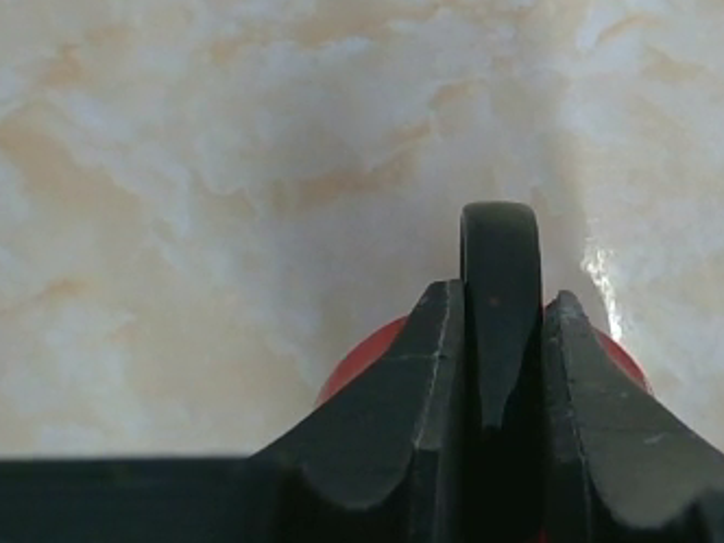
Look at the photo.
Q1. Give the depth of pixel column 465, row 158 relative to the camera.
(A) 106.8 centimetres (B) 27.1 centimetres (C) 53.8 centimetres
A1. B

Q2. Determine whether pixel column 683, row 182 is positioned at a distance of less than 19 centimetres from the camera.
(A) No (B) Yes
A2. A

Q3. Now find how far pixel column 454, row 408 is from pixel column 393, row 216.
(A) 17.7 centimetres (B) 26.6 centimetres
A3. A

